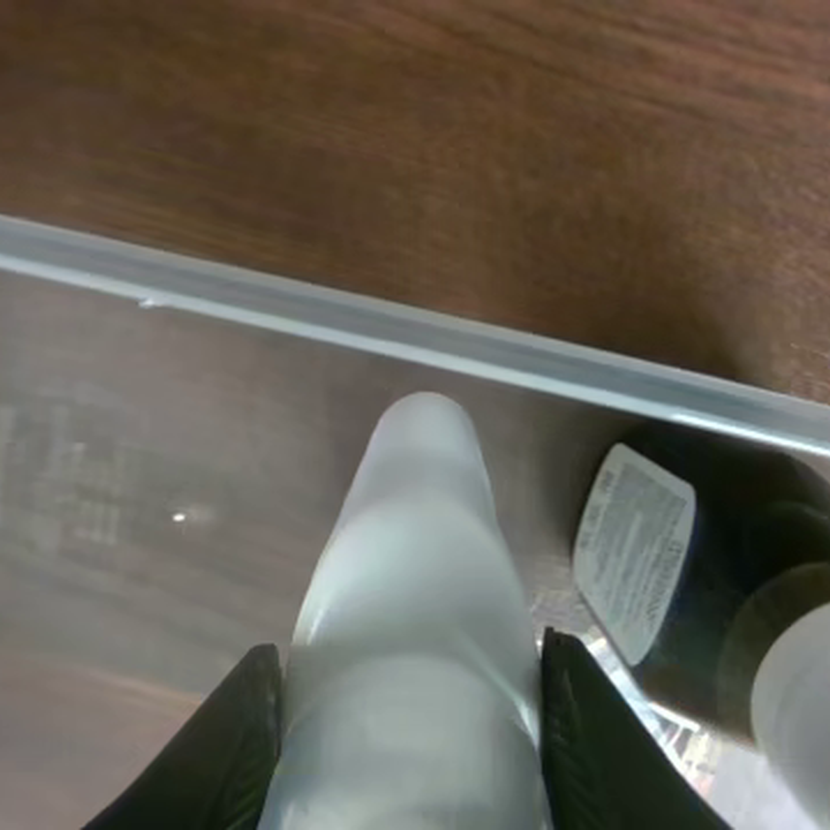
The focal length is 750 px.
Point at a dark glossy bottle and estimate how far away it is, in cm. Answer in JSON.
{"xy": [720, 545], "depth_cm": 12.1}
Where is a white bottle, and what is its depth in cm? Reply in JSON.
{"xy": [413, 655], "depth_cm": 8.7}
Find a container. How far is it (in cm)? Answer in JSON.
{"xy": [8, 425], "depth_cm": 20.3}
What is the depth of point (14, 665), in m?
0.21
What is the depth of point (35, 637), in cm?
21.3
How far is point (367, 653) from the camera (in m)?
0.09
